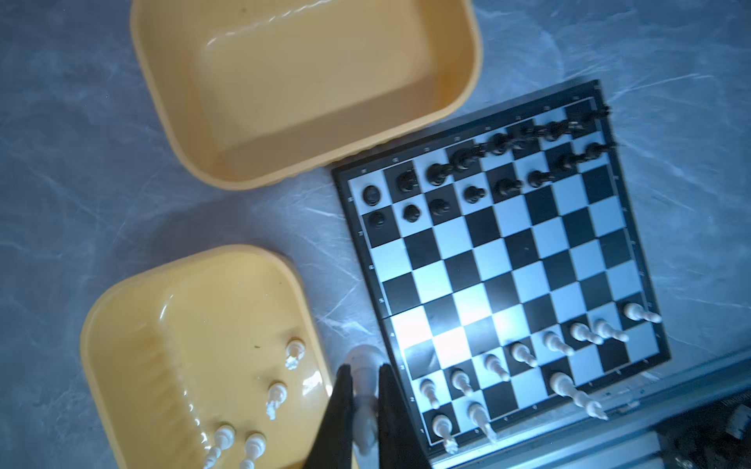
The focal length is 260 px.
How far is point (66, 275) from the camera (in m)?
0.251
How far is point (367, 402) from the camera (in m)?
0.082
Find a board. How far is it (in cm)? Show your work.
Position in the image: (507, 251)
Opposite edges: (463, 124), (554, 406)
Span in pixels = √((554 - 463)² + (406 - 124)²) = 296 px
Physical span ≈ 28.2 cm
Depth = focal length × physical span / span in pixels = 260 × 28.2 / 296 = 24.8 cm
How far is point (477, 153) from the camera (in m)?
0.244
